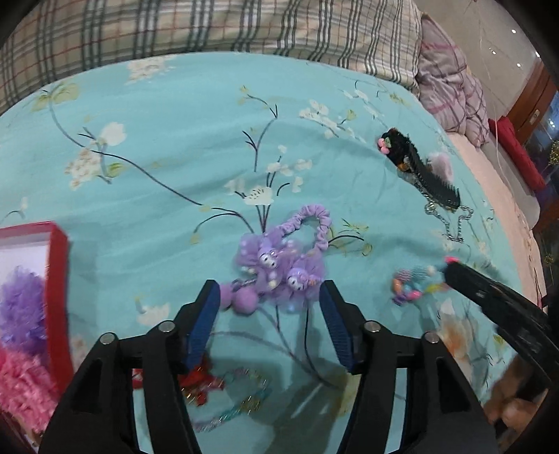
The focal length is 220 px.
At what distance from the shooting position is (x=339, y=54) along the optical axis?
0.317m

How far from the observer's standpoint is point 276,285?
0.130m

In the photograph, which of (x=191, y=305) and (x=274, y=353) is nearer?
(x=191, y=305)

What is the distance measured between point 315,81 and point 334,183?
0.590 feet

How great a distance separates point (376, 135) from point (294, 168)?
0.139m

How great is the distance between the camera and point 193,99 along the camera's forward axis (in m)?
0.187

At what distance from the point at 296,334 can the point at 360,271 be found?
6.9 centimetres

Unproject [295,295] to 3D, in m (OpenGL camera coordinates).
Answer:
(0.017, -0.044, -0.137)

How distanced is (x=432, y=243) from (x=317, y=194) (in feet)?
0.436

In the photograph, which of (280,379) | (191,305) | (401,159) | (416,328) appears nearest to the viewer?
(191,305)

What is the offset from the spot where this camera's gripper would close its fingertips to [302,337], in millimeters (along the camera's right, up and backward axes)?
(23, -39, -2)

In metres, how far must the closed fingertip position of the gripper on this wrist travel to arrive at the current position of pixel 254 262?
0.018

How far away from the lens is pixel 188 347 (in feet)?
0.225

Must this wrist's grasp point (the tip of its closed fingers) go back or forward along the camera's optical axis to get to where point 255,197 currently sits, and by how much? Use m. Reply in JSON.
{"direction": "forward", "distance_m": 0.042}

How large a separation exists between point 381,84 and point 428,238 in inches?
13.80

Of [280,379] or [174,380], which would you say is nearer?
[174,380]

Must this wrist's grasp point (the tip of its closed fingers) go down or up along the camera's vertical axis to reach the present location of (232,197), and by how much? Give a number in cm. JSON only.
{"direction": "up", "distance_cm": 6.0}

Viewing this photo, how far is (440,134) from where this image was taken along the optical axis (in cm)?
31.8

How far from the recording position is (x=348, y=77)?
0.289 metres

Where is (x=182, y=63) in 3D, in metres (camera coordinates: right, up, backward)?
(-0.111, 0.211, -0.199)

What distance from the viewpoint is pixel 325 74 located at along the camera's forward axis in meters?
0.268

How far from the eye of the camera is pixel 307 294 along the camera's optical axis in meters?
0.139

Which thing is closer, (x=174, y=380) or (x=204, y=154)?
(x=174, y=380)

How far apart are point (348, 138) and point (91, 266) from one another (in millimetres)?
276

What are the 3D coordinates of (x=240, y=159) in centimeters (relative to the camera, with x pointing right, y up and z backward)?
(-2.4, 6.0, -17.8)

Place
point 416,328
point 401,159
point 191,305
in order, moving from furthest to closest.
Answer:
point 401,159, point 416,328, point 191,305

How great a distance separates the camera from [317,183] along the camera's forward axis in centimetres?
18.4
